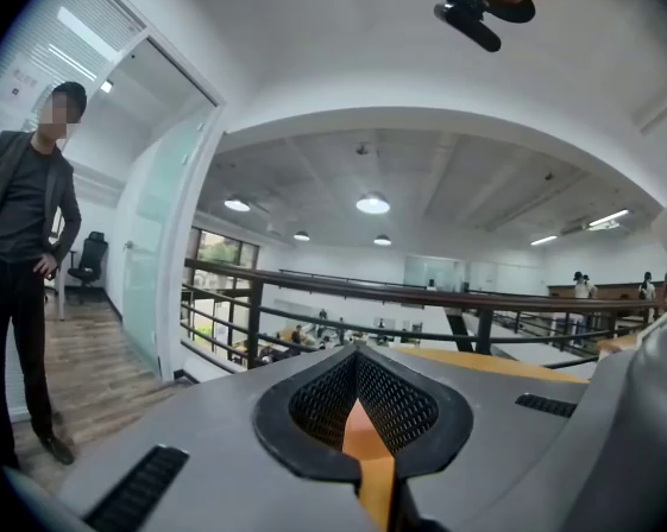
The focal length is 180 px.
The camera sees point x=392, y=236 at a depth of 5.84 meters.
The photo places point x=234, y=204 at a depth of 3.31 meters.
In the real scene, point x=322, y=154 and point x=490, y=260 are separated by 6.10 meters, point to point.
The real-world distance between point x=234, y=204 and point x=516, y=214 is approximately 7.15 meters.
